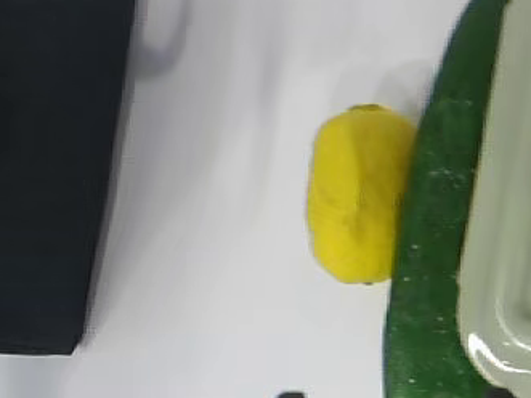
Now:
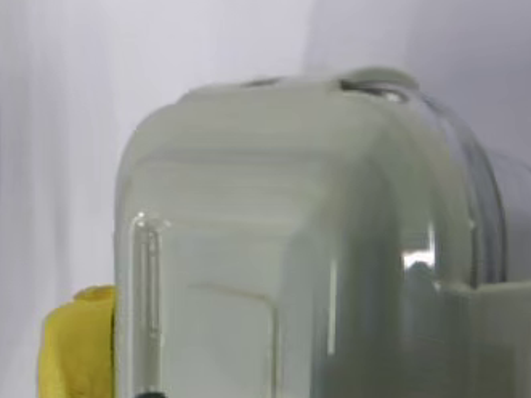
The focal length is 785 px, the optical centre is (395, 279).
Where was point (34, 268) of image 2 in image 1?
[221, 124]
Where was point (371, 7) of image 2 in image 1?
out of view
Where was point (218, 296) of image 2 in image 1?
out of view
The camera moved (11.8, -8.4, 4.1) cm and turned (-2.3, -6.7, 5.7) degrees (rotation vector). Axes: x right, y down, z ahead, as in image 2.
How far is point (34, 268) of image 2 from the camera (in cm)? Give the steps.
In image 1: (221, 124)
Lens distortion: small
With the camera's turn undone = (221, 124) rotated by (2.3, 6.7, -5.7) degrees = (298, 108)
Disparity in x = 298 - 34 = 264 px
Pixels from centre = 298 - 395 = -97 px
Depth = (focal length * move right - pixels from centre * move ahead) / disparity = (785 * 11.8 - (-97) * 4.1) / 264 = (9263 - (-397.7)) / 264 = 9660.7 / 264 = 36.6 cm
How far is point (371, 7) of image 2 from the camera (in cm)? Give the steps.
In image 1: out of view, so can't triangulate
Depth by eye ≈ 20.3 cm
